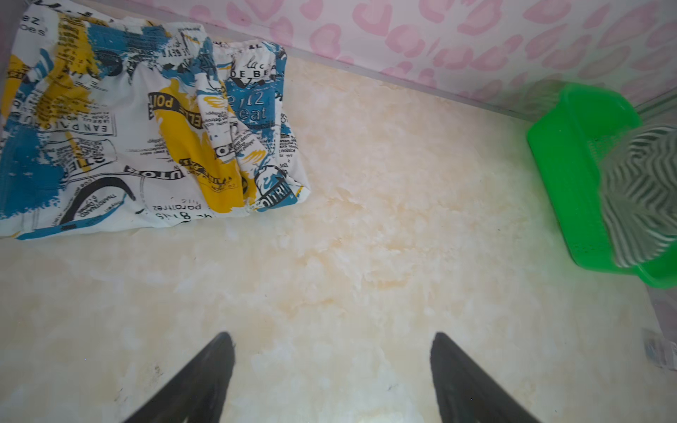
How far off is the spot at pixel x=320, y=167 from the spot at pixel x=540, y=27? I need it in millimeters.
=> 442 mm
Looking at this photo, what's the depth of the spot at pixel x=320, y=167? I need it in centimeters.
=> 35.7 cm
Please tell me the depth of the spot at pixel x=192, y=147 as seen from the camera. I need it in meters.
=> 0.251 m
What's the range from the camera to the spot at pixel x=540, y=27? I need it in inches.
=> 15.9 in
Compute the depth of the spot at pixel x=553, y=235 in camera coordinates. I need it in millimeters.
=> 484 mm
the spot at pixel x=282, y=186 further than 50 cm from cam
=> no
